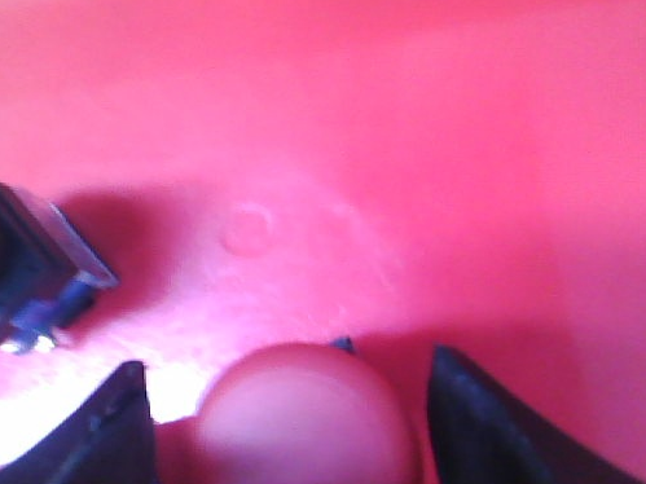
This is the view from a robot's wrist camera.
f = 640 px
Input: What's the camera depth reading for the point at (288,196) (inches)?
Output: 7.2
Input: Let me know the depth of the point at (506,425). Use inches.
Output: 3.4
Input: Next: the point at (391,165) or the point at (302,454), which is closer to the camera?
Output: point at (302,454)
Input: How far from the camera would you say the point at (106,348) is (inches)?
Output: 7.1
